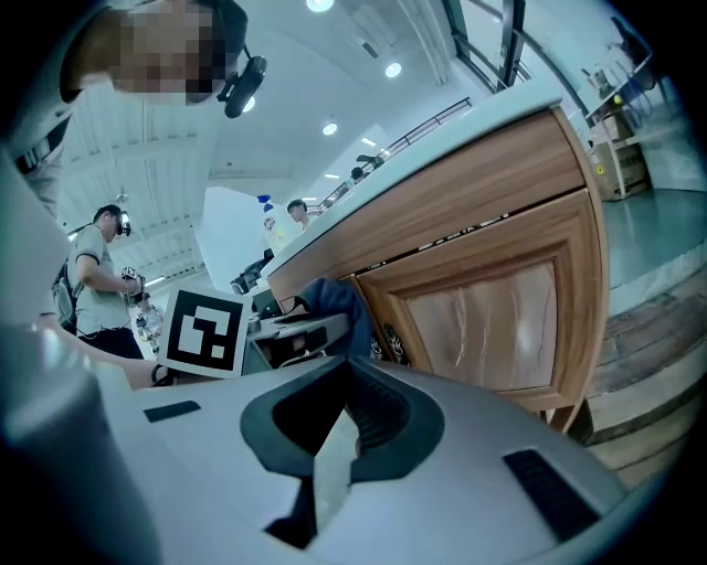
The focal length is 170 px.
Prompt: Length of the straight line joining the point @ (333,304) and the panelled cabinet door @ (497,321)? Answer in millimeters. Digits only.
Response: 196

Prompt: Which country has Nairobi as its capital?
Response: Nairobi is the capital of Kenya.

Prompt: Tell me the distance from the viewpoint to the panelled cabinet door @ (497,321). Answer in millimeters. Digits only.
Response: 148

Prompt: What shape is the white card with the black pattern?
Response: Roughly square

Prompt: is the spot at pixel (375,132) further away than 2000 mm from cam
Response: Yep

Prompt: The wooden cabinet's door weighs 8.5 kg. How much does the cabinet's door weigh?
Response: 8.5 kg

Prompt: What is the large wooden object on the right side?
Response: It is a wooden cabinet with a pale countertop.

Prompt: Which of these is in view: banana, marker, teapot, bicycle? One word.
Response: Marker

